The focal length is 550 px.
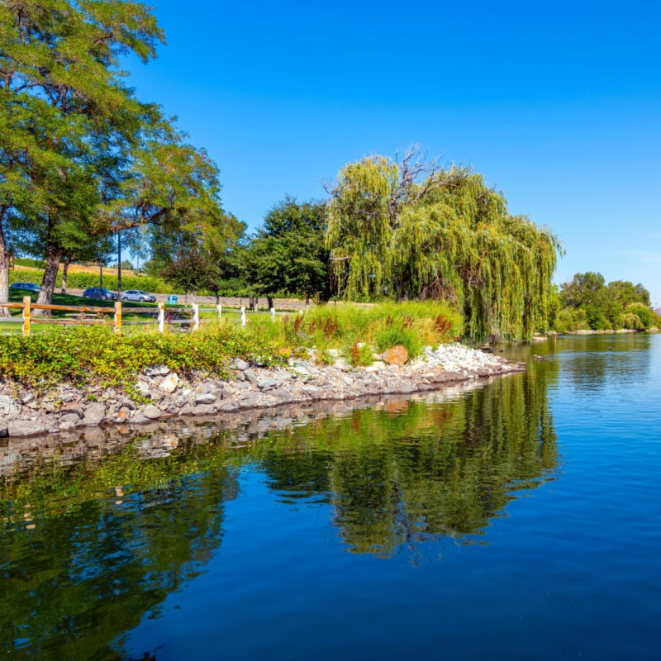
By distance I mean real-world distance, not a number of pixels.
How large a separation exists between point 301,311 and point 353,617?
18753mm

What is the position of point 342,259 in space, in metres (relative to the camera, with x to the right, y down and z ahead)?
(0.68, -4.00, 31.39)

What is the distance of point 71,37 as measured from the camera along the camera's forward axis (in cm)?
3116

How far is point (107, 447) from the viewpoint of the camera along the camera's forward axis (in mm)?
11328

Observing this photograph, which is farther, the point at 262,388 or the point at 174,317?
the point at 174,317

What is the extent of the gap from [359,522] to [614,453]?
6.25m

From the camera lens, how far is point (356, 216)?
99.7 feet

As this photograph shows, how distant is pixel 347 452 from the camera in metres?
10.9

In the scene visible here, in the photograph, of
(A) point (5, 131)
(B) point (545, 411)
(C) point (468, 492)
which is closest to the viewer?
(C) point (468, 492)

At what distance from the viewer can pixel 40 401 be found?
43.2 feet

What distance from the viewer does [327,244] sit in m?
31.2

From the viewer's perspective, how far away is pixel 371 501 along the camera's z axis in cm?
794

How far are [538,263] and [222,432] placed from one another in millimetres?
25012

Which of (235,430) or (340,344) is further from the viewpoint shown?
(340,344)

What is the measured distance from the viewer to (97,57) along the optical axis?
33.9m

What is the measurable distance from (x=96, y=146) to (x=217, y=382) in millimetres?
23606

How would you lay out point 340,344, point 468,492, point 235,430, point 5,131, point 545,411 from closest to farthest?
point 468,492 < point 235,430 < point 545,411 < point 340,344 < point 5,131

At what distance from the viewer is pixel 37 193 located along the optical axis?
28.1 metres

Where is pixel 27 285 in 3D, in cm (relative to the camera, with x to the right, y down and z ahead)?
(-3182, -473, 5831)

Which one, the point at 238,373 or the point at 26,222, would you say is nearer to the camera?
the point at 238,373

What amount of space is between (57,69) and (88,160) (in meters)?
5.18

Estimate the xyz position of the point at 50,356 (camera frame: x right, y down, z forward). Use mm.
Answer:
(-6978, 649, 13844)

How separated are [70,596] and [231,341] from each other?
43.1ft
